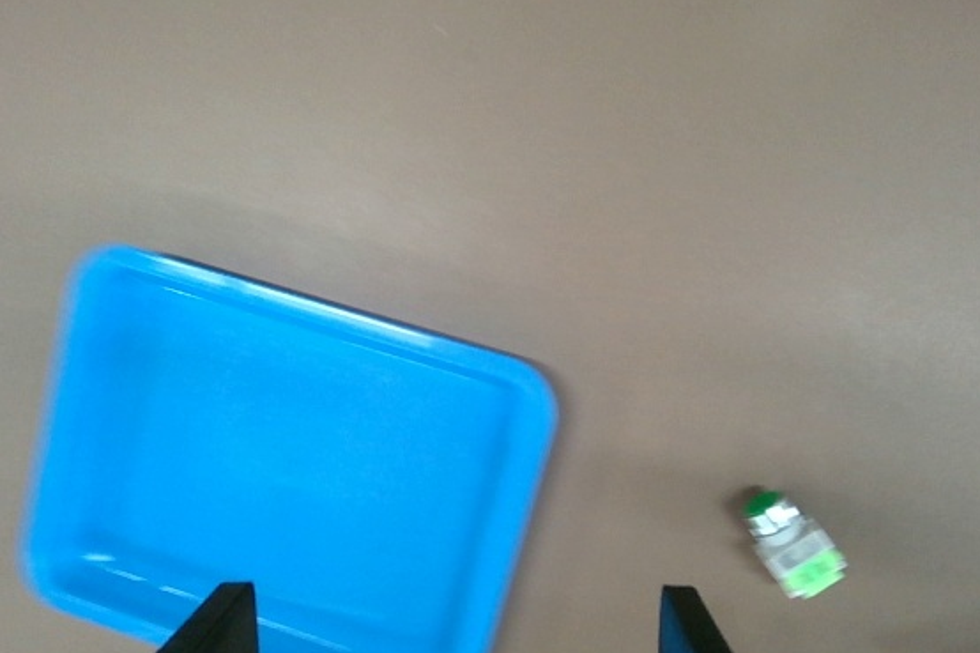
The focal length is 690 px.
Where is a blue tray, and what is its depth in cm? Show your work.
Position in the image: (331, 455)
Edges: (49, 421), (515, 559)
Apparent size = √((515 − 49)² + (559 − 421)²) = 486 px
True size ≈ 33.1 cm
Distance = focal length × true size ÷ apparent size = 690 × 33.1 ÷ 486 = 47.0 cm
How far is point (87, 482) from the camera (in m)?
0.491
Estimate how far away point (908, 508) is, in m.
0.438
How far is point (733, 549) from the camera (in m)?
0.453
